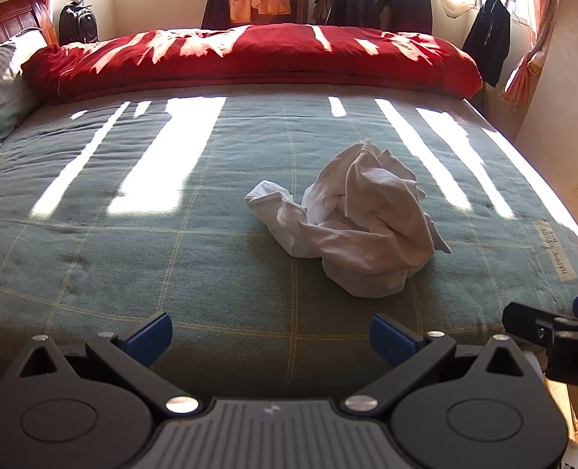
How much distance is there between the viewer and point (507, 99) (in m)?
1.666

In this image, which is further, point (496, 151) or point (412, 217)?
point (496, 151)

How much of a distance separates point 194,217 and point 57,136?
59.8cm

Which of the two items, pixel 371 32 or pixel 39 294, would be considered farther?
pixel 371 32

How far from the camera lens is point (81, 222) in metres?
0.420

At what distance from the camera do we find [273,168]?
53.9 cm

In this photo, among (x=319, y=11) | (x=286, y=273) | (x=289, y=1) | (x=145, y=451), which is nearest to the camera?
(x=145, y=451)

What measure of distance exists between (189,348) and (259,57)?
0.871 meters

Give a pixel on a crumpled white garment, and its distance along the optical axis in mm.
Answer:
(361,222), 346 mm

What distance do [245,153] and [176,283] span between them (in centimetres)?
31.1

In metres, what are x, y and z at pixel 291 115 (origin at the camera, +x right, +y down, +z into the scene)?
(0.007, -0.295, 0.713)

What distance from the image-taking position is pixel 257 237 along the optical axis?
42.0 cm

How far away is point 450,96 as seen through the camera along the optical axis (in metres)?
0.987

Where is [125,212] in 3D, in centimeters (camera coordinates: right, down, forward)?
(-26.3, -3.7, 44.1)

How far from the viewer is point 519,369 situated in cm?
6.4

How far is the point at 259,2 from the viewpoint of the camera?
4.854 ft

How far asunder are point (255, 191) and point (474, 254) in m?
0.365

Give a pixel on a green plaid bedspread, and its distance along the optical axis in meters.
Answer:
(111, 254), 0.379 meters

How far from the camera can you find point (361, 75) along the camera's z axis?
0.902m

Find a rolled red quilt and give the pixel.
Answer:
(250,58)
